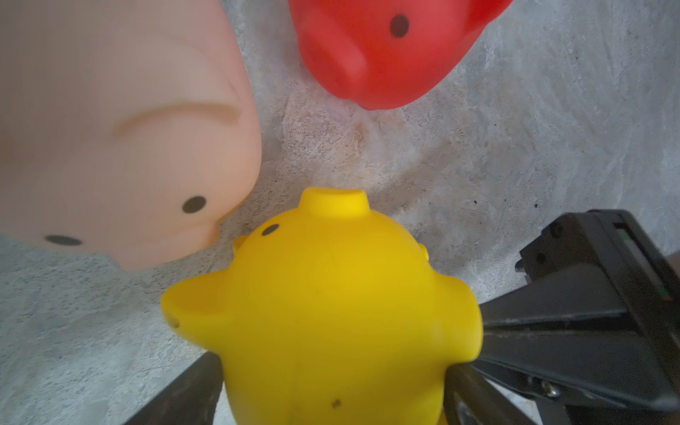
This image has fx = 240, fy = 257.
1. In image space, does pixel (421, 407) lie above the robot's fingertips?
No
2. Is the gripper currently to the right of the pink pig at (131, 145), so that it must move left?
Yes
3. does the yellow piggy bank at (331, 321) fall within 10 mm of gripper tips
No
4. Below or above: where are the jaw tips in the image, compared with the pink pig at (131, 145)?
Below
